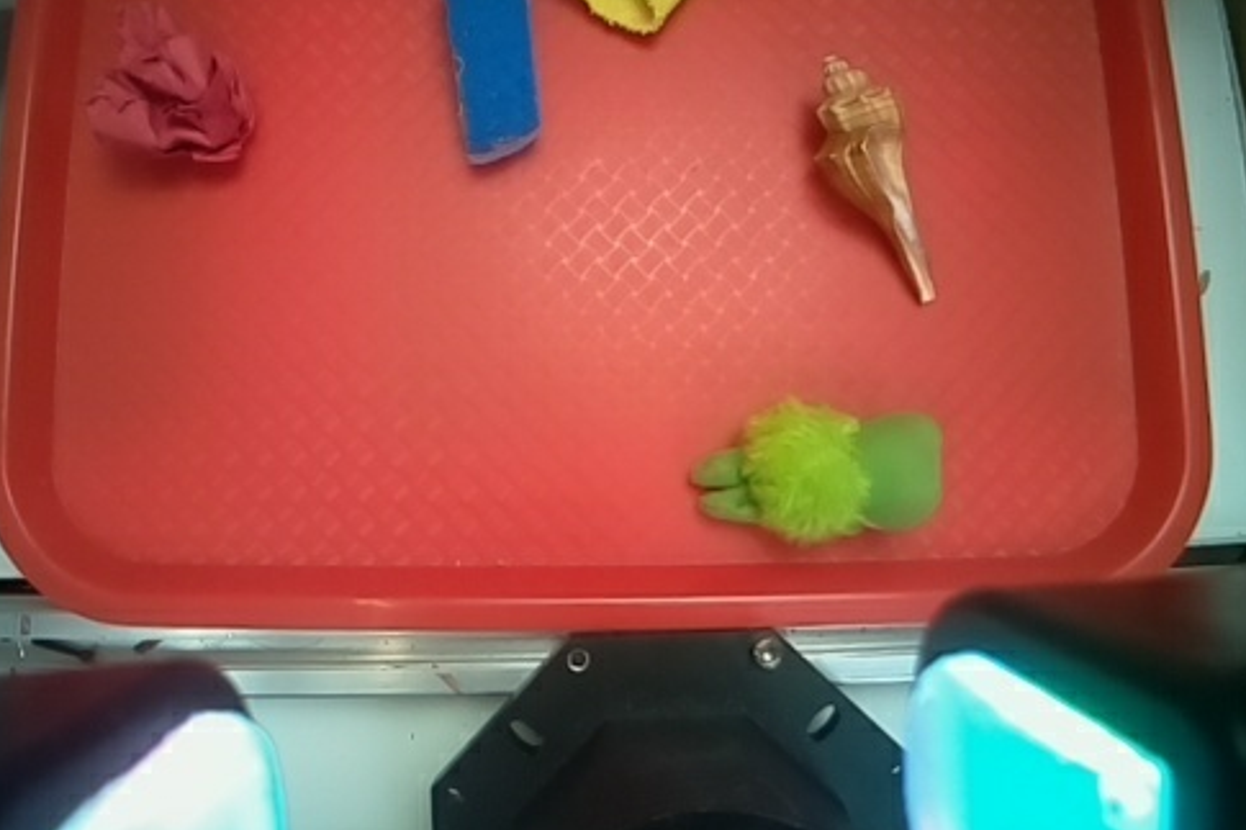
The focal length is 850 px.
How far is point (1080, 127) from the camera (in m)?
0.289
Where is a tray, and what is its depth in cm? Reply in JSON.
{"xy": [26, 391], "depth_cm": 27.2}
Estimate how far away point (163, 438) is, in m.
0.280
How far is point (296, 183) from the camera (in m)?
0.286
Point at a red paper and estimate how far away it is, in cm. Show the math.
Position in the image: (165, 93)
Edges: (150, 155), (203, 47)
Span in pixels = √((203 − 150)² + (155 − 47)²) = 120 px
Actual span ≈ 3.9 cm
Distance from the camera = focal length × actual span / span in pixels = 850 × 3.9 / 120 = 27.6 cm
